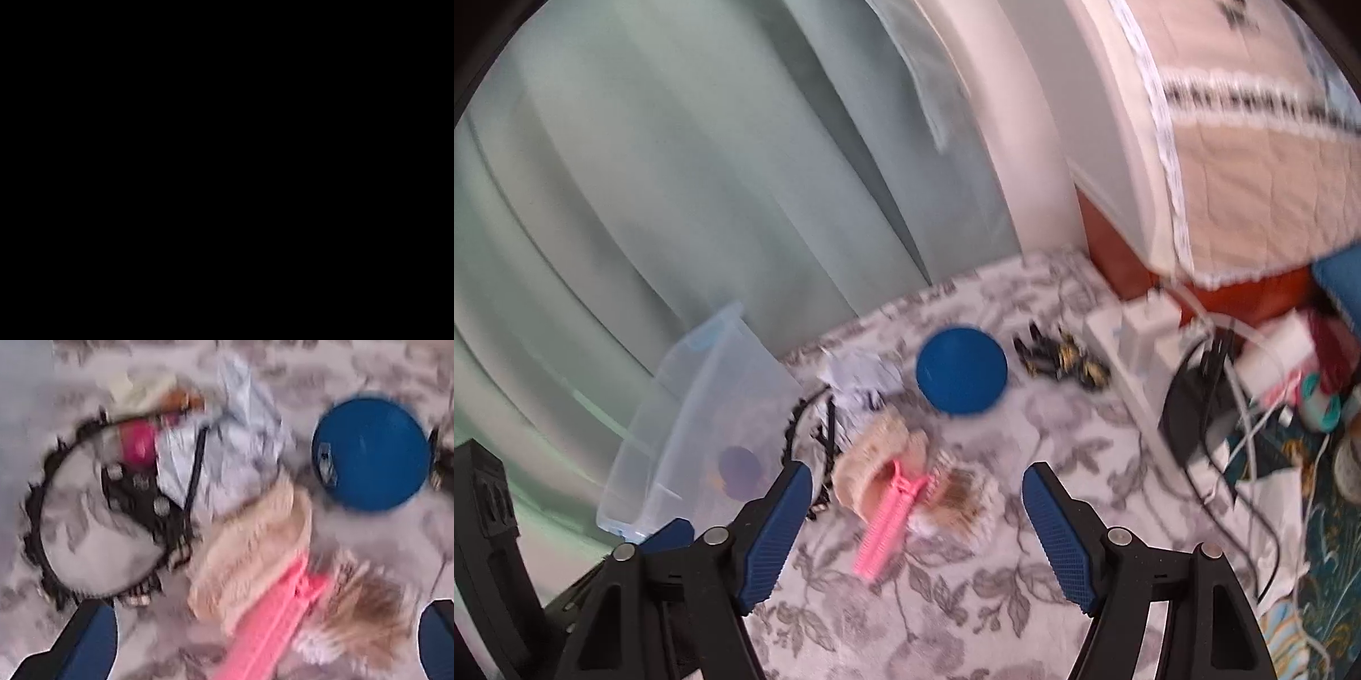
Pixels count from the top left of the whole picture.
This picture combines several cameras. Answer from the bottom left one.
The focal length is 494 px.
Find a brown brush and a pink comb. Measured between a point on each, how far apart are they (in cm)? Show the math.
Brown brush: at (363, 616), depth ≈ 28.2 cm
Pink comb: at (268, 648), depth ≈ 26.2 cm
Difference across the image ≈ 5.8 cm
Depth difference = 28.2 - 26.2 = 2.0 cm
Total distance = √(difference across the image² + depth difference²) = √(5.8² + 2.0²) = 6.1 cm
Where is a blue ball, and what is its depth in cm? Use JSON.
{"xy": [371, 453], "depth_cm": 30.5}
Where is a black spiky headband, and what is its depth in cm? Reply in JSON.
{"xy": [100, 520], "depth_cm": 32.6}
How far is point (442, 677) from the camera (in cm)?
9.2
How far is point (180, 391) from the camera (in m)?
0.38
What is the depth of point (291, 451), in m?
0.39
